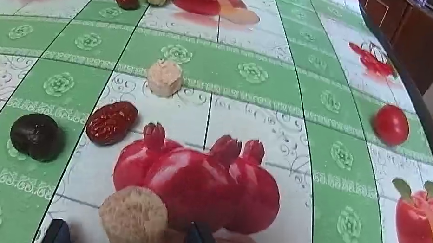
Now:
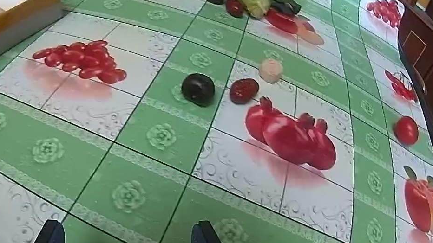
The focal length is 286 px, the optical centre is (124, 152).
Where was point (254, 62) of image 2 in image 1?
[142, 70]
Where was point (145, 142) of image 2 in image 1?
out of view
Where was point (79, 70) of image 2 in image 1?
out of view
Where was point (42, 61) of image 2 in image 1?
out of view
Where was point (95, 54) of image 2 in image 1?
out of view
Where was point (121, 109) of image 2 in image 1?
out of view
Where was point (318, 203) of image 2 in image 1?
out of view
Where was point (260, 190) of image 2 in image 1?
out of view
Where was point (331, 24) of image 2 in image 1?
out of view
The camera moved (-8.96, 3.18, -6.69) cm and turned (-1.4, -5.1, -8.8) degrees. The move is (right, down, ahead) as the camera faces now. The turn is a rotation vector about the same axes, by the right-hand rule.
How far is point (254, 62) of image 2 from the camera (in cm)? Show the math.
In image 1: (142, 70)
Lens distortion: too large to triangulate
Depth by eye ~ 25.2 cm
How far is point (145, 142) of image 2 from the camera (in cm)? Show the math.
In image 1: out of view, so can't triangulate
Depth by eye ~ 20.1 cm
